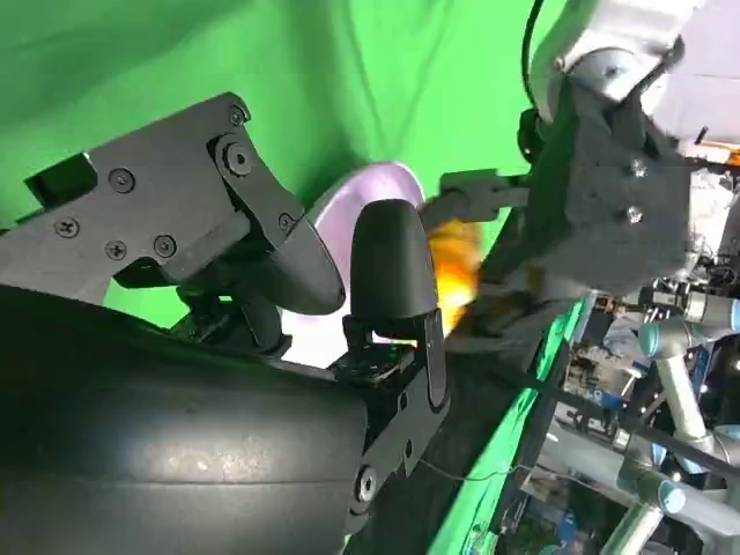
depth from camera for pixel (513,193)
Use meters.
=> Approximately 0.226 meters.
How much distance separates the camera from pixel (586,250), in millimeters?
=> Approximately 179 millimeters.
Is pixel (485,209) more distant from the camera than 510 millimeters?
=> No.
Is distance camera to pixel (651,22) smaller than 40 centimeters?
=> Yes.
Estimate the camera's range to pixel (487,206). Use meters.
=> Approximately 0.229 meters.
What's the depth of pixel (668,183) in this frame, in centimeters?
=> Approximately 18.1 centimeters.
